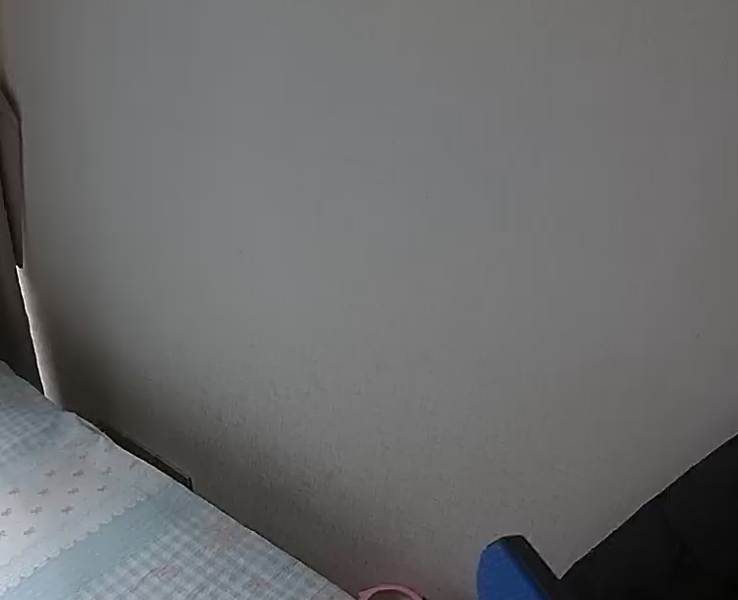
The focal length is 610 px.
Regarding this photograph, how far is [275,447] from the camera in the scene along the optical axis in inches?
31.01

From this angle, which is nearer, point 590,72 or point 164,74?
point 590,72

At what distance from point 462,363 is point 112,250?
1.743 ft

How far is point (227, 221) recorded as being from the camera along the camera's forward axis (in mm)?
692

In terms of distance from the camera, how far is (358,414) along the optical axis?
27.21 inches

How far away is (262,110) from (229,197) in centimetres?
11.8

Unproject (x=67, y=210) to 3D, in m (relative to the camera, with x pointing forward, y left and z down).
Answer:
(0.852, 0.456, -0.148)

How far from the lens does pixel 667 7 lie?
380mm

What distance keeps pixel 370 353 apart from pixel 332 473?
0.626 feet

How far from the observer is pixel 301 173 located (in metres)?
0.616

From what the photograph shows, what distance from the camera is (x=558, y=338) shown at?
53.4 centimetres

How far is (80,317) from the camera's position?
937 millimetres

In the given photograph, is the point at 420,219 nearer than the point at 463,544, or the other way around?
the point at 420,219

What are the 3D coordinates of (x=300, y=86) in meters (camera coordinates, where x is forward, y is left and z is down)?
(0.578, 0.059, -0.212)

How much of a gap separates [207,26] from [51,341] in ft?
2.348

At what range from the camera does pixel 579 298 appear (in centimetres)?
50.9

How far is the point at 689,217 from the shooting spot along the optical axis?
43.2 cm

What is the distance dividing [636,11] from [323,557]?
2.522 feet

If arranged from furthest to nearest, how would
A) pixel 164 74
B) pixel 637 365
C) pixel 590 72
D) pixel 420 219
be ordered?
pixel 164 74, pixel 420 219, pixel 637 365, pixel 590 72

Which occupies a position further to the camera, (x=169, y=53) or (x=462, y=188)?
(x=169, y=53)

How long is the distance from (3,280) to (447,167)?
85.3cm

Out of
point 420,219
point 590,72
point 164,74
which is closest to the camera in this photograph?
point 590,72

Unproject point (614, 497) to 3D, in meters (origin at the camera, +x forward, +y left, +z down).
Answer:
(0.548, -0.252, 0.182)
